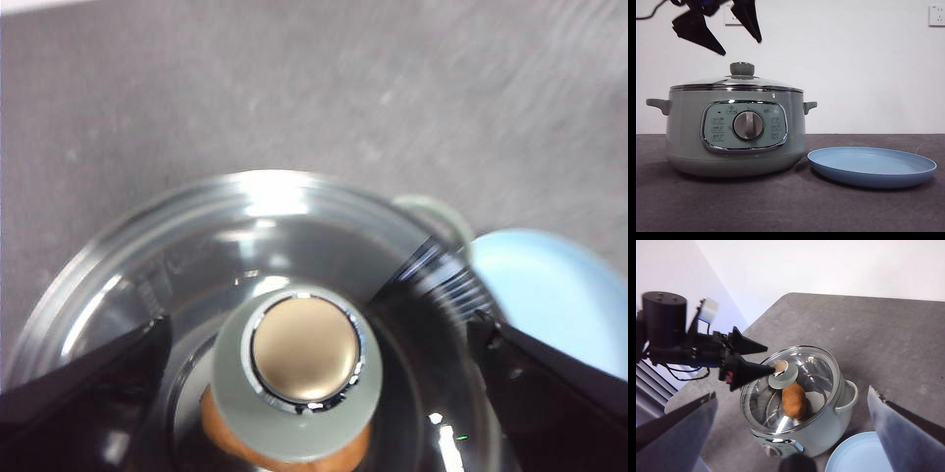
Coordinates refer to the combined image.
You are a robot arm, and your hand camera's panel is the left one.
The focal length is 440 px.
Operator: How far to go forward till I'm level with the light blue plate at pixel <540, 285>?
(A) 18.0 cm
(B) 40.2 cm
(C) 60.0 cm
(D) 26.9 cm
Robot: D
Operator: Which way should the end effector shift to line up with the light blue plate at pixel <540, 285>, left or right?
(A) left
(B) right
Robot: B
